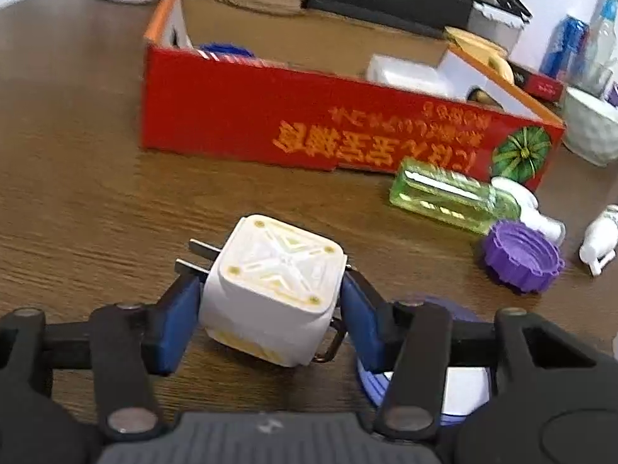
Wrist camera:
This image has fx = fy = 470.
What is the distance between the white cube charger seen at (274, 288) and the red box seen at (337, 131), measured point to point (cm)? No need to be exact. -> about 18 cm
the white cube charger seen at (274, 288), width
Measure in cm. No need to be exact. -> about 4 cm
Of the white cube charger seen at (274, 288) and the green bottle seen at (448, 194), which one is farther from the camera? -> the green bottle
How far from the camera would you say the red box seen at (337, 131) is (cm)? No need to be exact. -> about 30 cm
